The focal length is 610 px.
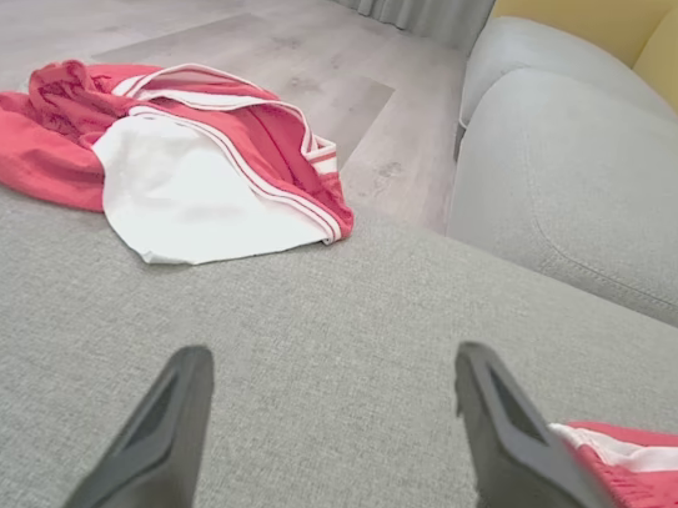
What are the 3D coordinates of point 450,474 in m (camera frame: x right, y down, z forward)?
(0.046, 0.091, 0.244)

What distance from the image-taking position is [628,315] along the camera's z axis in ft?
1.495

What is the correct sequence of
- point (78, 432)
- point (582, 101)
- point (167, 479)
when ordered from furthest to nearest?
point (582, 101), point (78, 432), point (167, 479)

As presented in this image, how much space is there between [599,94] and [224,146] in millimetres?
1200

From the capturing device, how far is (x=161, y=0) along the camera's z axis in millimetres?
2387

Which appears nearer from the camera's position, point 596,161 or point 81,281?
point 81,281

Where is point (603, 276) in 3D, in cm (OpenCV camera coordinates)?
(26.6, 2.3, 61.4)

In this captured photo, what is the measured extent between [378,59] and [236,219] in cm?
251.6

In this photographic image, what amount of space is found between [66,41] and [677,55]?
1.964 meters

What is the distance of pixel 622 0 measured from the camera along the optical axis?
2549 millimetres

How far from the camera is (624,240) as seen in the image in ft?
2.166

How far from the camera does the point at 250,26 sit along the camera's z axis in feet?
8.136

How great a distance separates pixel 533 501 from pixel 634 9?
291.2cm

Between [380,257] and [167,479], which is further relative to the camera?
[380,257]

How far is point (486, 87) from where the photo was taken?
5.571 ft

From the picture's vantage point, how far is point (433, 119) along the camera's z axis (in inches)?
86.41

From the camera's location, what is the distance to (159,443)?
0.263 ft

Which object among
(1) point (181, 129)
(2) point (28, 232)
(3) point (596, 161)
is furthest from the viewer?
(3) point (596, 161)

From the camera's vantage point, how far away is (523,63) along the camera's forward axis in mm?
1662

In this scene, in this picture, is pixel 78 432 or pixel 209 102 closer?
pixel 78 432

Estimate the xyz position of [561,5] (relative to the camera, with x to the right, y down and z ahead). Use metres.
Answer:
(0.919, -1.023, 2.619)

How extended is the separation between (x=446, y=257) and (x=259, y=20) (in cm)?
244.8

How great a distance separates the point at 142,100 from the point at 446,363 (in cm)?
25.1
